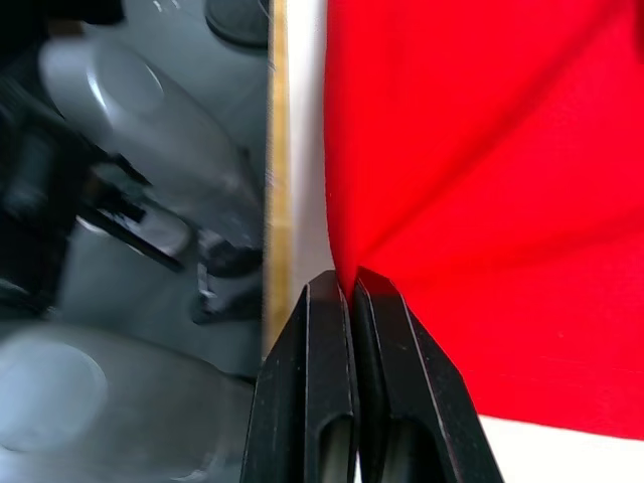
Prompt: depth of point column 172, row 419
Answer in inches.
Response: 10.6 inches

Prompt: quick q: point column 497, row 325 farther from cam than point column 292, row 93?
Response: no

Prompt: Which is further into the scene, point column 44, row 99 or point column 461, row 268?
Response: point column 44, row 99

Prompt: From the camera, how far is point column 232, row 237, in inches?
Response: 21.5 inches

Prompt: Along the viewing direction, how far away is point column 438, row 226, in inches?
Response: 4.6 inches

Prompt: Quick check: how far is point column 497, row 325 from point column 44, row 99, in inches?
Response: 12.6 inches

